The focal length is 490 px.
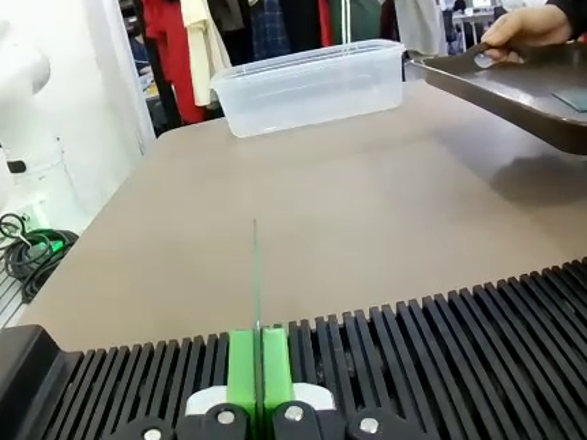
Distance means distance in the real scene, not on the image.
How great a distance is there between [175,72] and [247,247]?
1.853 metres

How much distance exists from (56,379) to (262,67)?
0.791 meters

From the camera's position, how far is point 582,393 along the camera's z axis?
0.185m

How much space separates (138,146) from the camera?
2.164m

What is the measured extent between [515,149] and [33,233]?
2.637 ft

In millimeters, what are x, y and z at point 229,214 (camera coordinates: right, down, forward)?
(-67, -6, 514)

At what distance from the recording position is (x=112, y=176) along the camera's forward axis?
1.991m

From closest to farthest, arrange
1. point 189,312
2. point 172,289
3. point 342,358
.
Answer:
point 342,358
point 189,312
point 172,289

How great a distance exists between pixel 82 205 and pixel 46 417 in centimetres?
80.7

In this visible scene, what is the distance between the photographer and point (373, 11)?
6.025 feet

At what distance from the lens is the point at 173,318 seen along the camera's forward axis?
344mm

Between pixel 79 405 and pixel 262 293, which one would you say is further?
pixel 262 293

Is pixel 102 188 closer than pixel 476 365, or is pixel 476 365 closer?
pixel 476 365

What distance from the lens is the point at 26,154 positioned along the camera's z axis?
83.8 cm

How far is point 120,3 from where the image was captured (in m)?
2.209

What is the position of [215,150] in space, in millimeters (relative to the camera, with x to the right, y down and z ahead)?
(-125, -113, 789)

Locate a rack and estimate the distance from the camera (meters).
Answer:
(525,349), 0.220 meters

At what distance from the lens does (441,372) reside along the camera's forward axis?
21.8 centimetres
